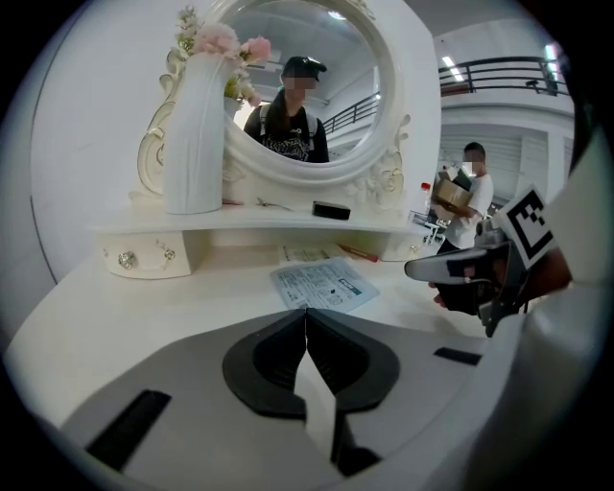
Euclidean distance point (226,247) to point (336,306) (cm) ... 23
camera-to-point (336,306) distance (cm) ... 18
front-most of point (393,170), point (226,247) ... point (226,247)
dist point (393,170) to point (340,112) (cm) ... 445
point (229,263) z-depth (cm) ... 23
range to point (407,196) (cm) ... 42
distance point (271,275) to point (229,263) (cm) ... 8
